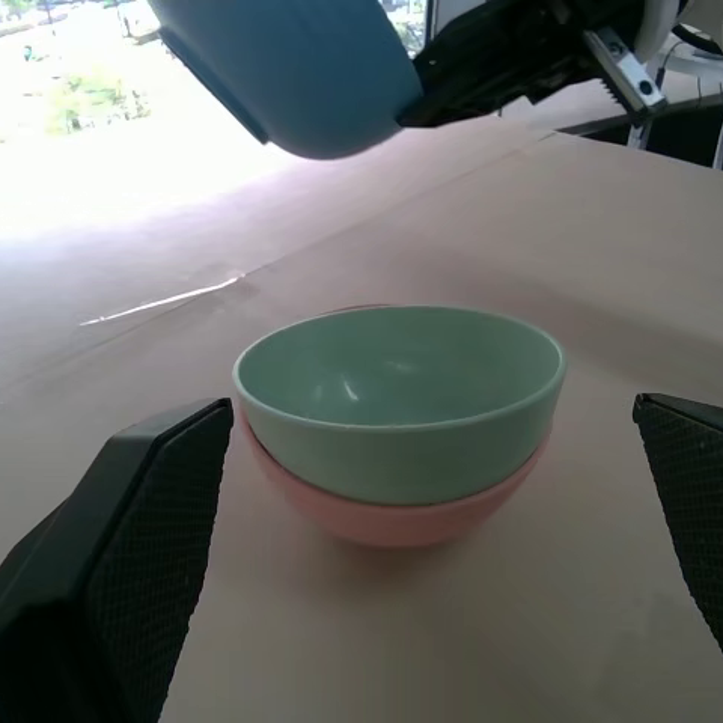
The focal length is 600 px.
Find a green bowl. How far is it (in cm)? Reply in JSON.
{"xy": [389, 405], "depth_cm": 28.3}
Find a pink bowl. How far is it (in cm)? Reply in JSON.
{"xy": [375, 526], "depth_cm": 20.3}
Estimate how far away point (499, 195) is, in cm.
55.7
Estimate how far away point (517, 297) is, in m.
0.409
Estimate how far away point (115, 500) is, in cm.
6.6
